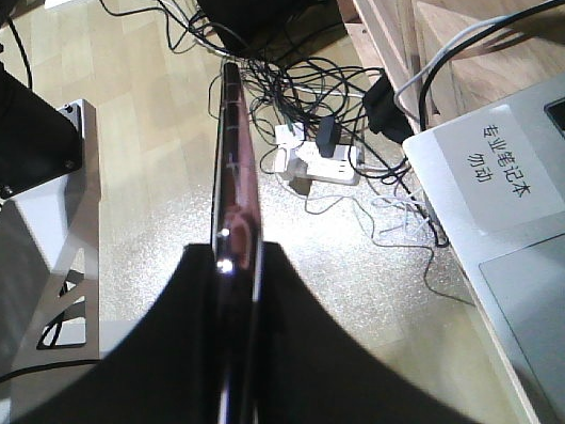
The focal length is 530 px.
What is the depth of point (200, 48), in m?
1.709
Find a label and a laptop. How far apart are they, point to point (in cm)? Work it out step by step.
Label: pixel (507, 189), depth ≈ 33.0 cm
Laptop: pixel (494, 168), depth ≈ 33.9 cm
Difference in the image plane ≈ 1.4 cm
Depth difference = 33.9 - 33.0 = 0.9 cm
Distance = √(difference in the image plane² + depth difference²) = √(1.4² + 0.9²) = 1.7 cm
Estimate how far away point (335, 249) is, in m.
1.211
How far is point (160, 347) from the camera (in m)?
0.075
